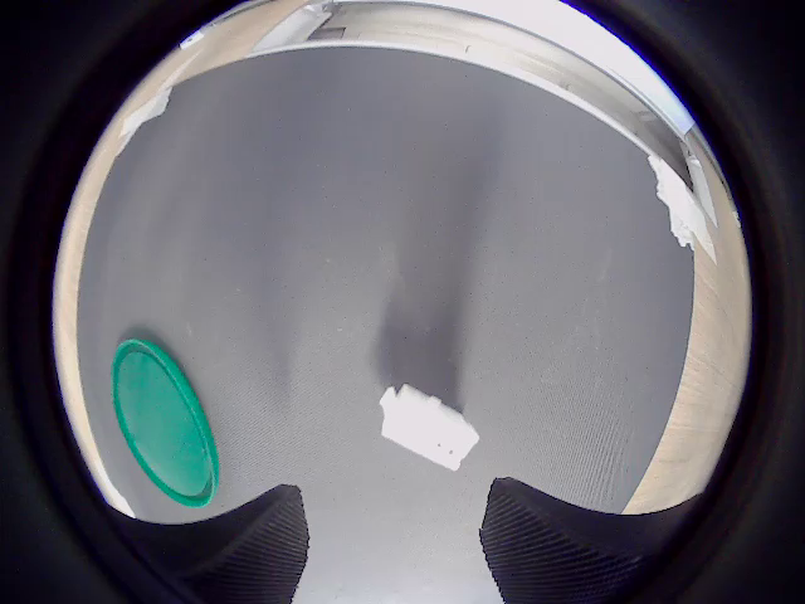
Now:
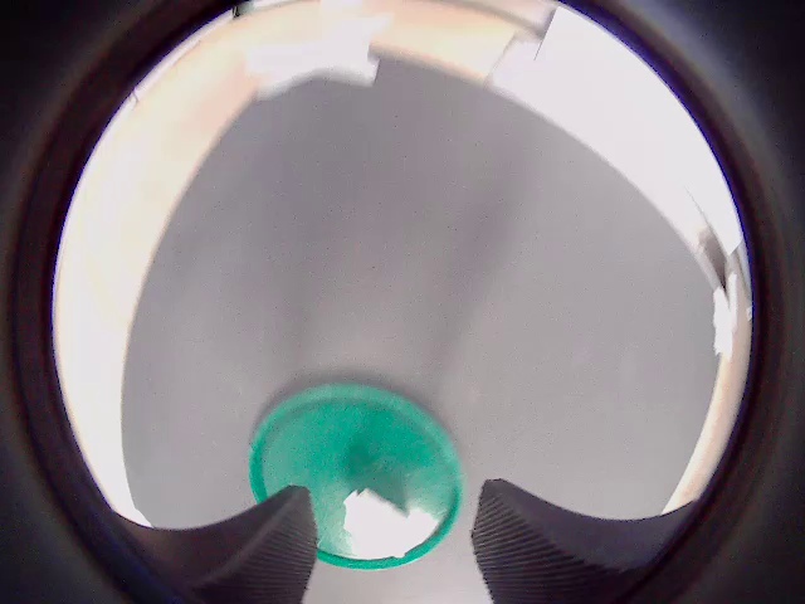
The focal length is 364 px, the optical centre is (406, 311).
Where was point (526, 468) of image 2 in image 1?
[263, 412]
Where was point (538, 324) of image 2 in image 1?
[234, 240]
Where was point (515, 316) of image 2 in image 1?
[211, 241]
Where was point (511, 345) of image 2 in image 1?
[210, 271]
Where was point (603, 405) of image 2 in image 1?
[354, 329]
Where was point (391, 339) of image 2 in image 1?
[143, 291]
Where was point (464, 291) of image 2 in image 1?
[176, 234]
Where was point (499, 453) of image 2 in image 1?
[228, 390]
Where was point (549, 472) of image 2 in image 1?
[296, 421]
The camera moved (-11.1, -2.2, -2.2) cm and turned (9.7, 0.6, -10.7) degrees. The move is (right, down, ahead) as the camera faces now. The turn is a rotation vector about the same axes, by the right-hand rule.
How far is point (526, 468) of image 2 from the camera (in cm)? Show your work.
Same point in image 1: (263, 412)
Lens distortion: too large to triangulate
Depth ≈ 12.8 cm
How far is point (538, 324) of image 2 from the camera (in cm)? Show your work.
Same point in image 1: (234, 240)
Lens distortion: too large to triangulate
Depth ≈ 13.5 cm
